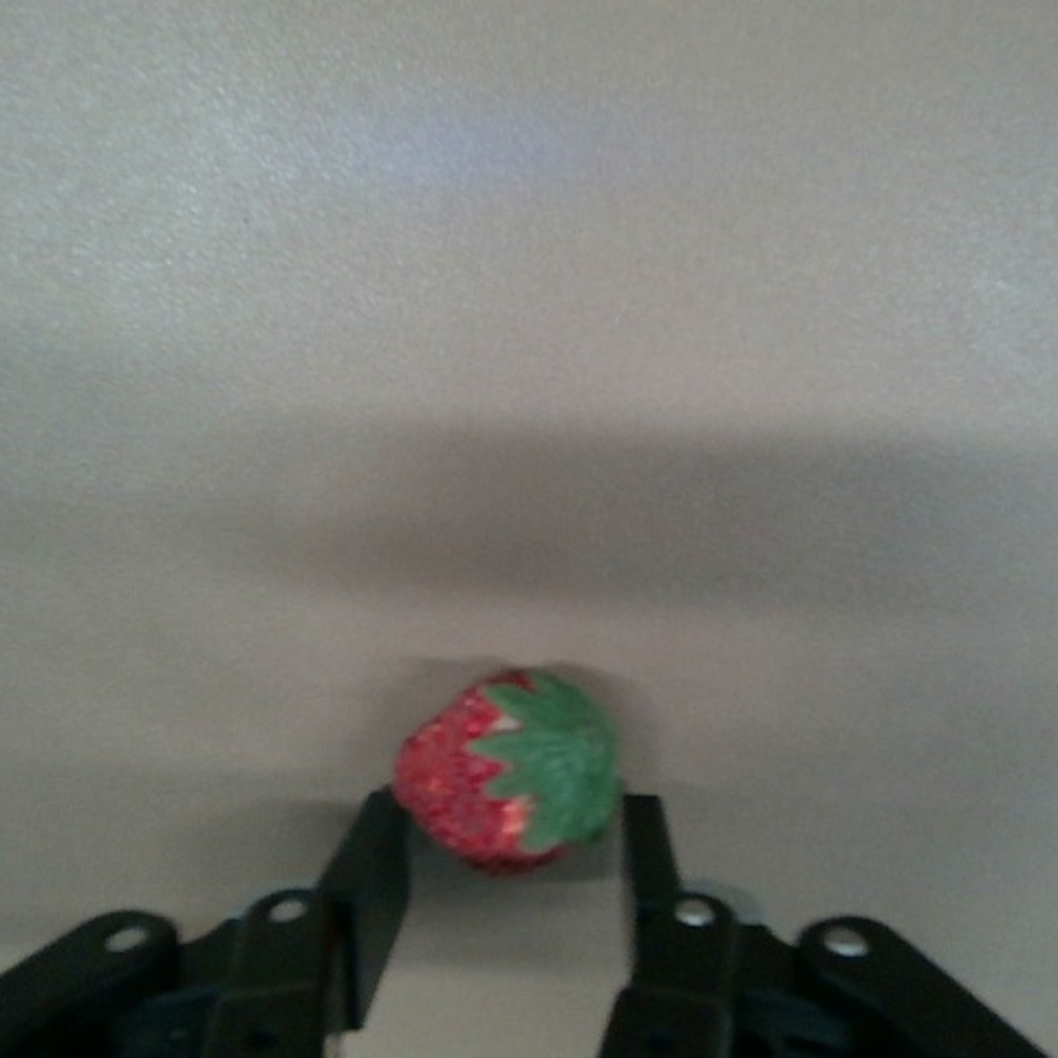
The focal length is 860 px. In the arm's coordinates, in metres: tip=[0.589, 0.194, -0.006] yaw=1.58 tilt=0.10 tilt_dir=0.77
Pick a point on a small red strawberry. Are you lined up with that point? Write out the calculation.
Small red strawberry: pixel (505, 776)
Going straight down, the gripper lands at: (520, 842)
Offset right in the picture ~ -0.002 m
Offset up in the picture ~ 0.026 m
Picture right, in the arm's axes = (cos(yaw), sin(yaw)) = (cos(1.58), sin(1.58)) = (-0.009, 1.000)
Picture up, in the arm's axes = (-sin(yaw), cos(yaw)) = (-1.000, -0.009)
Move = offset right * picture right + offset up * picture up = -0.002 * (-0.009, 1.000) + 0.026 * (-1.000, -0.009) = (-0.026, -0.002) m
Target = tip + move = (0.589, 0.194) + (-0.026, -0.002) = (0.563, 0.192) m
Length of the move = sqrt((-0.026)**2 + (-0.002)**2) = 0.026 m
Lined up (within 0.02 m)? 0.026 >= 0.02, so no
